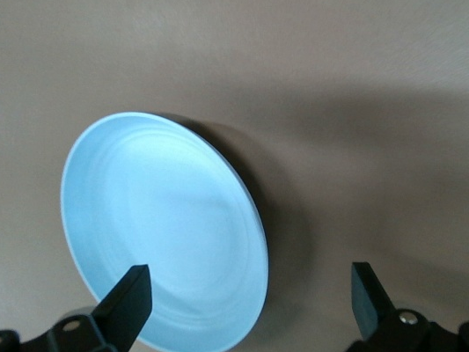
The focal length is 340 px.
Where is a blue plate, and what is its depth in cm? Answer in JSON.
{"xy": [161, 233], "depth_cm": 29.0}
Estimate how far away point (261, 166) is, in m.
0.25
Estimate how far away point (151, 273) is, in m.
0.30
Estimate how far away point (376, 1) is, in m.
0.20
